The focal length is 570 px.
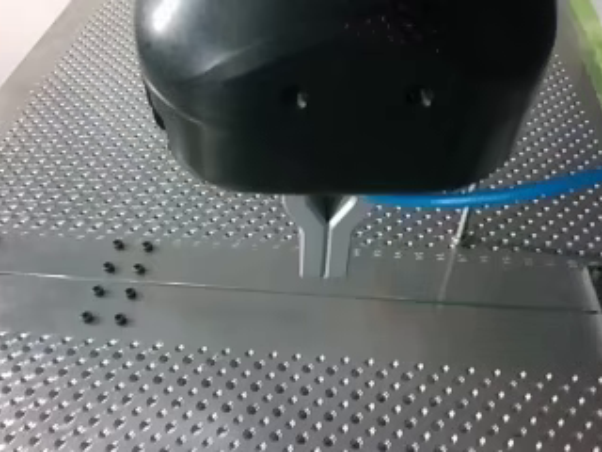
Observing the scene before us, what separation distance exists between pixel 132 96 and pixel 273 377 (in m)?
0.47

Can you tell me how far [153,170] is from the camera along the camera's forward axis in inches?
25.65

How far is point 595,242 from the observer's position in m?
0.57

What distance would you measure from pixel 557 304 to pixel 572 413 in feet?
0.34

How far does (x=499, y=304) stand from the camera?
51.3 cm

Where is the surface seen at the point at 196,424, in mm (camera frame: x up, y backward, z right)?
(-152, -431, -80)

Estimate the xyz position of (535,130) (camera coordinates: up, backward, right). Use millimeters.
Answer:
(113, -697, 278)

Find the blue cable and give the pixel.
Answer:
[523, 193]

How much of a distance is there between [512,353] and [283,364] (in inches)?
7.45

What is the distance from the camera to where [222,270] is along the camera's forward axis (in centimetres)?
54.2

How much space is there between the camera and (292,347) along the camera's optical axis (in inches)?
18.91

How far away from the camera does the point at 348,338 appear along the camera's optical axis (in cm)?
48.7

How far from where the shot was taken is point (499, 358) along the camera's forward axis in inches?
18.61

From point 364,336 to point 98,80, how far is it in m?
0.54

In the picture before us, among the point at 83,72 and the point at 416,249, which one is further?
the point at 83,72

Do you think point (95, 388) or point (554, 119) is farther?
point (554, 119)

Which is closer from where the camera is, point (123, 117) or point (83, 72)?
point (123, 117)

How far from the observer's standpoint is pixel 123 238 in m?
0.57
